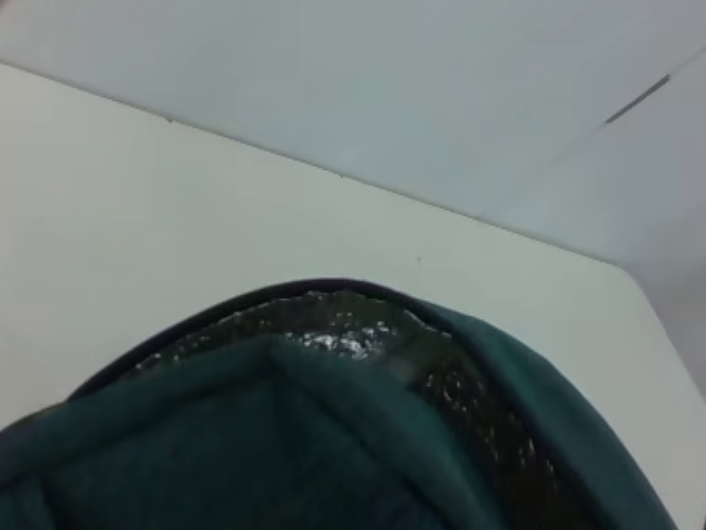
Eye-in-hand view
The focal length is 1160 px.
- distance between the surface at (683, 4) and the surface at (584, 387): 24 centimetres
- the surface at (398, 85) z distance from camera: 59 centimetres
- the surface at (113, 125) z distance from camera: 51 centimetres
